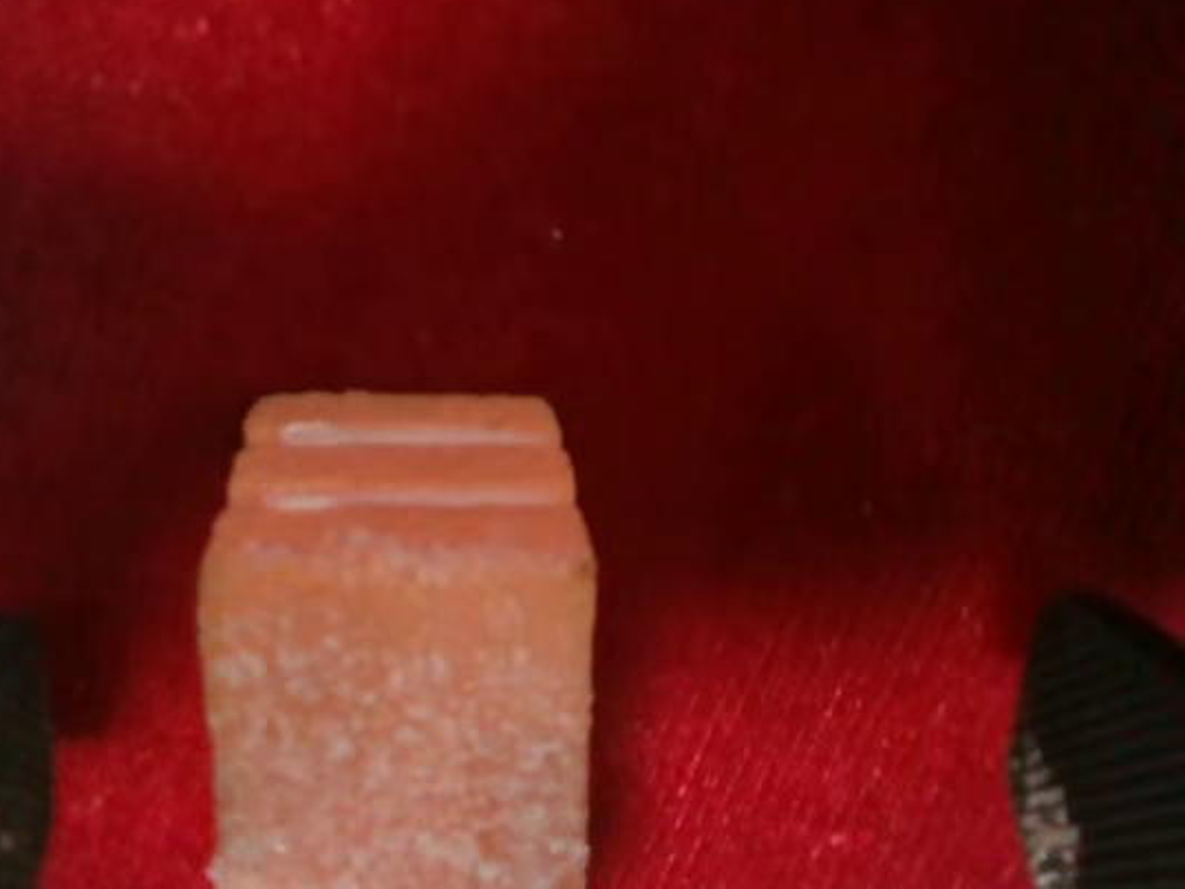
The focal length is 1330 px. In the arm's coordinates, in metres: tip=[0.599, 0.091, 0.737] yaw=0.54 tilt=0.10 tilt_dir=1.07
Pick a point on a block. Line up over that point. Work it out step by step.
Block: at (398, 585)
Spot straight below the gripper: (527, 693)
Gap right in the picture ~ -0.013 m
Gap up in the picture ~ 0.024 m
Picture right, in the arm's axes = (cos(yaw), sin(yaw)) = (cos(0.54), sin(0.54)) = (0.858, 0.514)
Picture up, in the arm's axes = (-sin(yaw), cos(yaw)) = (-0.514, 0.858)
Move = gap right * picture right + gap up * picture up = -0.013 * (0.858, 0.514) + 0.024 * (-0.514, 0.858) = (-0.023, 0.014) m
New position = tip + move = (0.599, 0.091) + (-0.023, 0.014) = (0.576, 0.105) m
Distance to move = sqrt((-0.023)**2 + 0.014**2) = 0.027 m
Lined up before the move (within 0.02 m)? 0.027 >= 0.02, so no
